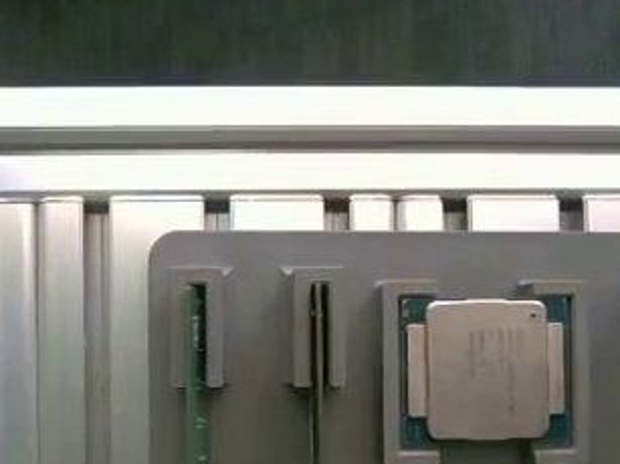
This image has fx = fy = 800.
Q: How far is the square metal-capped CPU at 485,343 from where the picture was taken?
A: 0.244 metres
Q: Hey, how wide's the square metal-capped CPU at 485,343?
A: 0.038 metres
